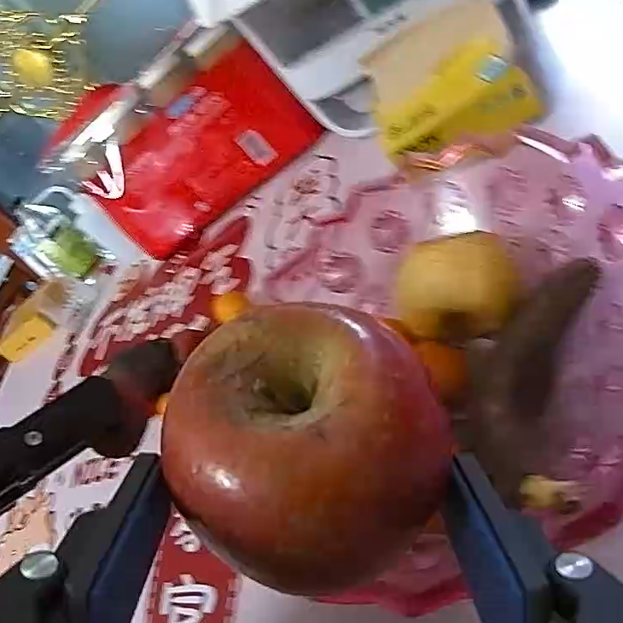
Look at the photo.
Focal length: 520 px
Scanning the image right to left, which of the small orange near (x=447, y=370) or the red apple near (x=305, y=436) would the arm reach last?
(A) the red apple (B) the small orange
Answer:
(A)
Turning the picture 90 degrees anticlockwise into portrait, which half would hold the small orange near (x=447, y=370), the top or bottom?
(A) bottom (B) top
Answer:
(B)
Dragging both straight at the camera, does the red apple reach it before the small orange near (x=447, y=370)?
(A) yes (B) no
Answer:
(A)
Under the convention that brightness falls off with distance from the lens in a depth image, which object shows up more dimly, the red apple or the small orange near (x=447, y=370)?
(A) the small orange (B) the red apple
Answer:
(A)
